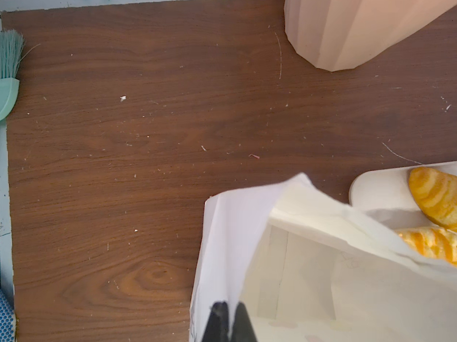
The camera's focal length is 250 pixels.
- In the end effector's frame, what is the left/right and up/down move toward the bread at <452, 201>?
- Move the gripper 28.7 cm to the right and 9.2 cm down.
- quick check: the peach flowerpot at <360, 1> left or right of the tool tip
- For the peach flowerpot at <360, 1>, it's right.
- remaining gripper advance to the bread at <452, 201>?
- The bread at <452, 201>: 19.2 cm.
